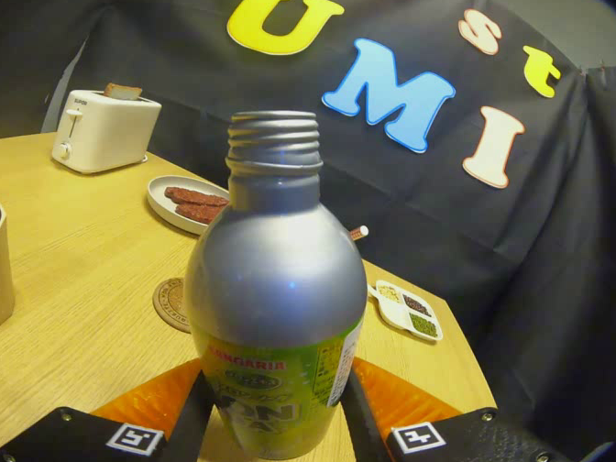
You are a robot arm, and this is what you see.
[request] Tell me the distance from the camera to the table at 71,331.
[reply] 19.6 centimeters
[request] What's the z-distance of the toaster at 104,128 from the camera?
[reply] 42.9 centimeters
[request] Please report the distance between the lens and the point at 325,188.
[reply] 80.1 centimeters
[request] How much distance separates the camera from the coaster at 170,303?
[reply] 29.2 centimeters
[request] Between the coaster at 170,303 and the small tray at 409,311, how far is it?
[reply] 41.1 centimeters
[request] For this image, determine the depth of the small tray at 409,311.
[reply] 51.5 centimeters
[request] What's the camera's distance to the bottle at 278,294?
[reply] 7.8 centimeters
